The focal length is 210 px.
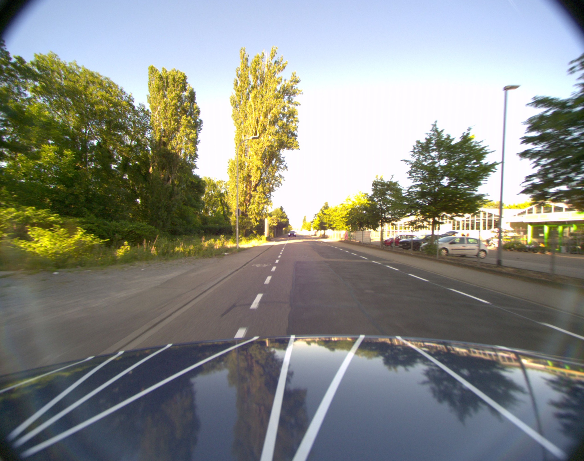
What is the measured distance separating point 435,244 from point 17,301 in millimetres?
17508

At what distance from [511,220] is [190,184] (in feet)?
179

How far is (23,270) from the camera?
309 inches

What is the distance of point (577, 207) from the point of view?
6.19m

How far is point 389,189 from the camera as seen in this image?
59.2 ft

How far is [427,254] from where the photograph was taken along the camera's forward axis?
1261cm

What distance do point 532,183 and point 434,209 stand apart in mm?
5081

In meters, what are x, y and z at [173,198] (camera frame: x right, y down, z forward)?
(-18.67, -5.38, 32.01)

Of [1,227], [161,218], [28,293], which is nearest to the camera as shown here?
[28,293]

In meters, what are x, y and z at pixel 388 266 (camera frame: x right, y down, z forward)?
(4.70, 1.67, 10.07)

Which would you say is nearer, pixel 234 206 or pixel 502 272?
pixel 502 272

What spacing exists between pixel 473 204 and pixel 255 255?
12809mm

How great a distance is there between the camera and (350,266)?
31.5 ft

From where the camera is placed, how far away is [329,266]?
376 inches

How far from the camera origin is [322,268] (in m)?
9.03

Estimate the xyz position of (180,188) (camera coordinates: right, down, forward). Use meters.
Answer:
(-18.50, -7.32, 33.78)

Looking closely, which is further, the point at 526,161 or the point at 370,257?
the point at 370,257

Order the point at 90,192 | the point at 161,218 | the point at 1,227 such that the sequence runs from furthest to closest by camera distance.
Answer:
the point at 161,218
the point at 90,192
the point at 1,227

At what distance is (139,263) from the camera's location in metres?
10.3

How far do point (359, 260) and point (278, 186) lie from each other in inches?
883

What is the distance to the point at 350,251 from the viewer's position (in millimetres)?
18201

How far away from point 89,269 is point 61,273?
83 centimetres
